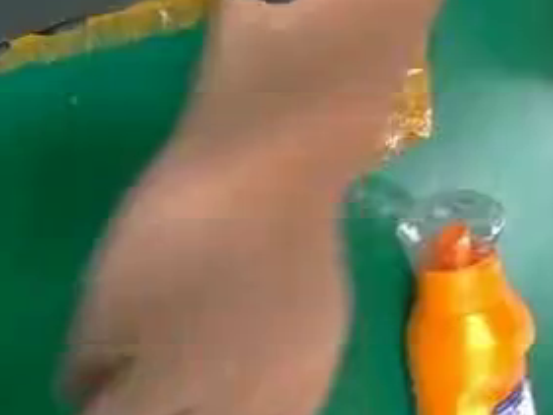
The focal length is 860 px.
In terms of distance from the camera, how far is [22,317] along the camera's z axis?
0.317m

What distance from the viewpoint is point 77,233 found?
330mm

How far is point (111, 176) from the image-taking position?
1.116 ft

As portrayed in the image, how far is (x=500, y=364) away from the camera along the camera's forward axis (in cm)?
48.2

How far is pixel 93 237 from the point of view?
337 millimetres

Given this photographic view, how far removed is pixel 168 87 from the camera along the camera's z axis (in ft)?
1.172

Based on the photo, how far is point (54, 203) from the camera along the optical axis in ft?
1.054

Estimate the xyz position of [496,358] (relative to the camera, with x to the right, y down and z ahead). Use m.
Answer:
(0.127, 0.087, 0.480)

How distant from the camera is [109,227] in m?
0.342

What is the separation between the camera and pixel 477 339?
18.61 inches

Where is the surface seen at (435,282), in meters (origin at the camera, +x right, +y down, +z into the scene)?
(0.090, 0.042, 0.474)
